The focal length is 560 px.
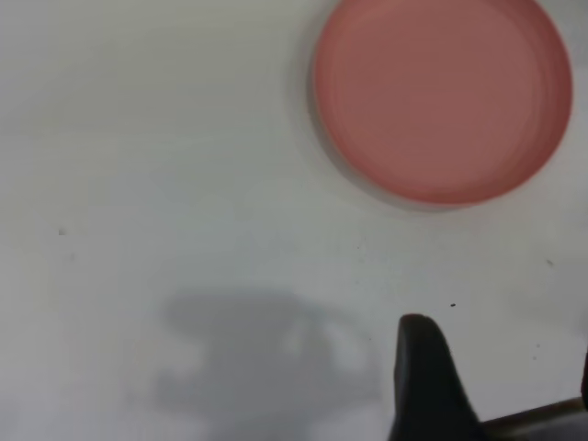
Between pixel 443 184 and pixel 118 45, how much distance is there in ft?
0.86

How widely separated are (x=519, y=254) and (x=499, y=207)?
0.04m

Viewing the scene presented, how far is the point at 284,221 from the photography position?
1.350 feet

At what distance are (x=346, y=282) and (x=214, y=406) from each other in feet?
0.41

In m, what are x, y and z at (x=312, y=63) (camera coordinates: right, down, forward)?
(0.010, -0.126, 0.435)

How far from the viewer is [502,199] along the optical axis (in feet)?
1.42

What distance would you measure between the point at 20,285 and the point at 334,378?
0.734 ft

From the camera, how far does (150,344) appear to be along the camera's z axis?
0.39m

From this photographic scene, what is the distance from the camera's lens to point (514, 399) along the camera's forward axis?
0.40 metres

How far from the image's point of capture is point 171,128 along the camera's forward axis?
16.38 inches

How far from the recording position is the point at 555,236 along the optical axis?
43.0 centimetres

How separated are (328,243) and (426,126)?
0.12 metres

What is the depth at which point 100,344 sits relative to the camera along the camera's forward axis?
38.3 centimetres

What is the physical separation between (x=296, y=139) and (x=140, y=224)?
0.13 meters

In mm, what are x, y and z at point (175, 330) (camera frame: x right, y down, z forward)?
(-86, 72, 389)

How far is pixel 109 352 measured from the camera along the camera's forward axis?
38.2 cm

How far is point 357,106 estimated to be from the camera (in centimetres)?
42.3

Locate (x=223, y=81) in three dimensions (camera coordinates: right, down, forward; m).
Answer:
(-0.058, -0.110, 0.427)
